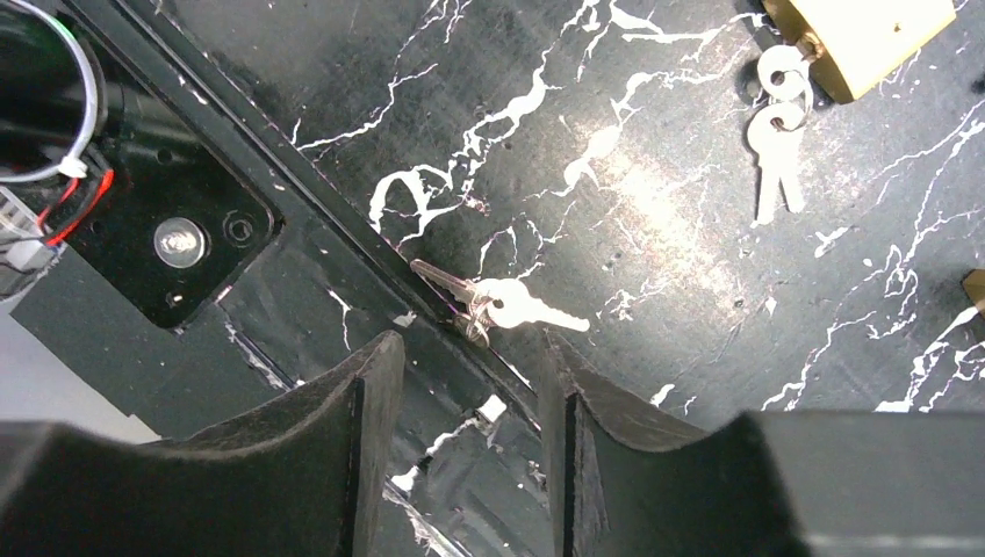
**From the viewpoint of someone looking out from the camera, is the brass padlock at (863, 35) on their left or right?
[A] left
[B] right**
B

**To crop the brass padlock out of the photo while keeping the key at (774, 132), which edge should you trim from: top or bottom?
[A] top
[B] bottom**
A

**If a horizontal line sweeps down the photo from its top edge, which would it touch first, the key at (774, 132) or the brass padlock?
[A] the key
[B] the brass padlock**
B

**In a 1x2 grid whose cells are indexed by increasing x, which cell contains the brass padlock, column 1 or column 0?
[A] column 1
[B] column 0**
A

